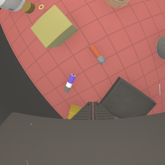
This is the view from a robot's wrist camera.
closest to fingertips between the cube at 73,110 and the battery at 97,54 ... The battery
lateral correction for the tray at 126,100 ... Right
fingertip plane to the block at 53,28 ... 5.3cm
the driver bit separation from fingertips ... 26.1cm
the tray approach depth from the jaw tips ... 13.2cm
